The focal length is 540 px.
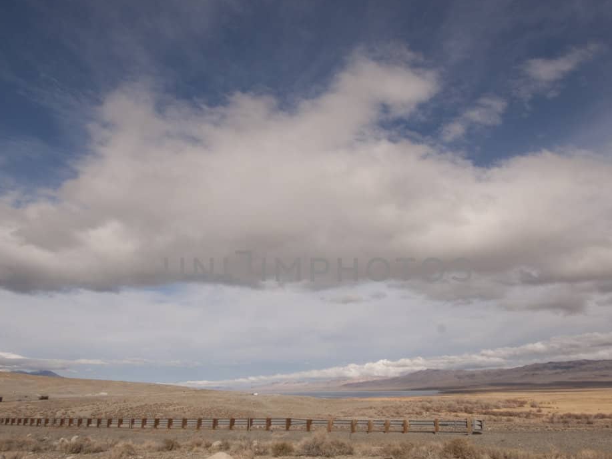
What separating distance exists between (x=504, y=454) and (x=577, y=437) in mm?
12265

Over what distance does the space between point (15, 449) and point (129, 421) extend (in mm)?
27359

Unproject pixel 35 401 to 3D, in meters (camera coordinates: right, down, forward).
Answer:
(-38.89, 25.27, 76.97)

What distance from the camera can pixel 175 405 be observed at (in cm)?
6349

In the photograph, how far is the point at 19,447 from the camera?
22.2 meters

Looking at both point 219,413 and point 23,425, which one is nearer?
point 23,425

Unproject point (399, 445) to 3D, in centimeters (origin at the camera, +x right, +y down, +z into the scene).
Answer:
(359, 838, 2006)

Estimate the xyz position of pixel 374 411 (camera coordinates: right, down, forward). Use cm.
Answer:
(851, 2280, 6498)

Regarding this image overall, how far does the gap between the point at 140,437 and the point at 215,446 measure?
11.1 metres

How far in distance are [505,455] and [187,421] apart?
31.4 metres

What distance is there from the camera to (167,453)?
1985 centimetres

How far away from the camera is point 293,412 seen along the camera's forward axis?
63677 mm

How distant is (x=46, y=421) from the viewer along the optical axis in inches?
1745

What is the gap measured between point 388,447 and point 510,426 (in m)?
22.1

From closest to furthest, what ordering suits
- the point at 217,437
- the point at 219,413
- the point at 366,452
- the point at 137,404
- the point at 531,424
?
the point at 366,452, the point at 217,437, the point at 531,424, the point at 219,413, the point at 137,404

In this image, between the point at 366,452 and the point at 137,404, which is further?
the point at 137,404

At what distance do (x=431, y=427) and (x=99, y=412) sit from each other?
132 ft

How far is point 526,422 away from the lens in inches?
1658

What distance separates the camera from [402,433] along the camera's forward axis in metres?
30.0

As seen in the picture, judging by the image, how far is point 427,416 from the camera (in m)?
55.3

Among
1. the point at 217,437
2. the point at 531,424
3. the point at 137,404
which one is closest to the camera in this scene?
the point at 217,437

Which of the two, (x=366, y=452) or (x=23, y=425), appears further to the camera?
(x=23, y=425)

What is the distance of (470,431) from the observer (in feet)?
99.8
